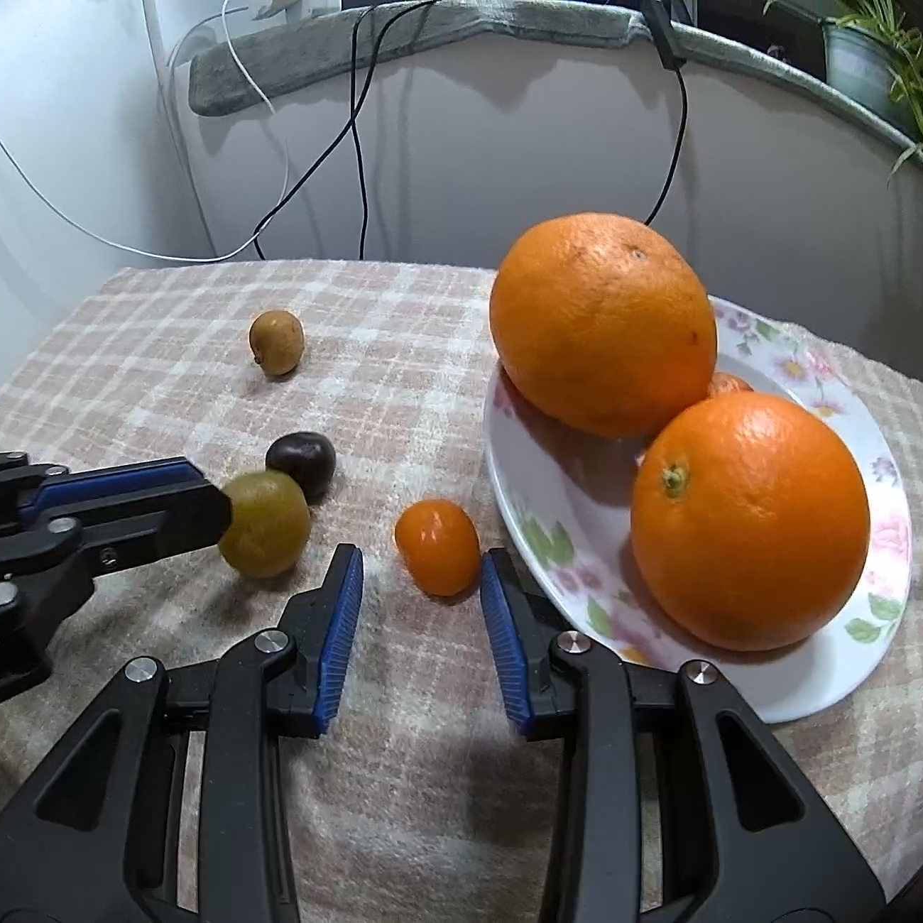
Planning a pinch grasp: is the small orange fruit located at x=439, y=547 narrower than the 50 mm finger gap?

yes

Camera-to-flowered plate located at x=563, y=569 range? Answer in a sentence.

It's 99 mm away.

